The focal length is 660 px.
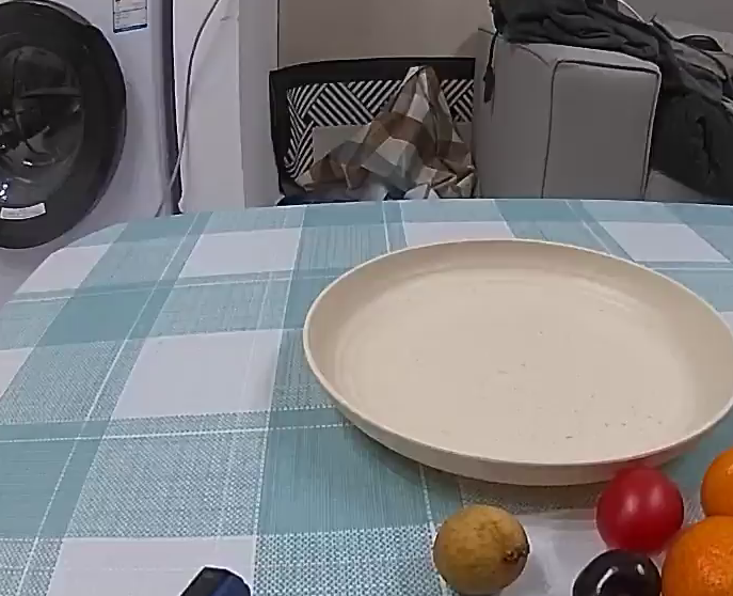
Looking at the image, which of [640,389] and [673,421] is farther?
[640,389]

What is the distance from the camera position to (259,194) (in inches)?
56.01

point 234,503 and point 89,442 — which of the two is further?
point 89,442

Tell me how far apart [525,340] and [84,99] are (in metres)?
1.053

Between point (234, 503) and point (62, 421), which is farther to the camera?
point (62, 421)

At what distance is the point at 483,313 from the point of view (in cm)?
33.7

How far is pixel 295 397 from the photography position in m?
0.288

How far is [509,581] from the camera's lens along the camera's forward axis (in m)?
0.177

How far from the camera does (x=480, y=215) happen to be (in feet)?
1.618

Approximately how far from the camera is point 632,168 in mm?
996

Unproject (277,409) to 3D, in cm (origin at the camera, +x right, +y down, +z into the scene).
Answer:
(-3.9, 4.7, 28.0)

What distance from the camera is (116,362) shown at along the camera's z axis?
32.3 cm

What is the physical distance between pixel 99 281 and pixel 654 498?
1.198 feet

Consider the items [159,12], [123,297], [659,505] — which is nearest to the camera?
[659,505]

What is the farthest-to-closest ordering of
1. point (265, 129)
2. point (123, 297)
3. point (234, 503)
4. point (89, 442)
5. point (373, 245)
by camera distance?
1. point (265, 129)
2. point (373, 245)
3. point (123, 297)
4. point (89, 442)
5. point (234, 503)

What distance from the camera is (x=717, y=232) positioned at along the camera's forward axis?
1.533 ft

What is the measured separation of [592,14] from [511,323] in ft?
2.890

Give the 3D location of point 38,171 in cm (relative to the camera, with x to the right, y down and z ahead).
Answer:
(-67.5, -26.8, 120.0)

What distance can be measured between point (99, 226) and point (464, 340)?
1.076m

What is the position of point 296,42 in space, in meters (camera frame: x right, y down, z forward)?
(-0.208, -0.660, 1.617)

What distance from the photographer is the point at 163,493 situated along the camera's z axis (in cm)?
23.6

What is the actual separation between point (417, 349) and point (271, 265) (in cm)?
14.8

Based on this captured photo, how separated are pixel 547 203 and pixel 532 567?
0.374 metres
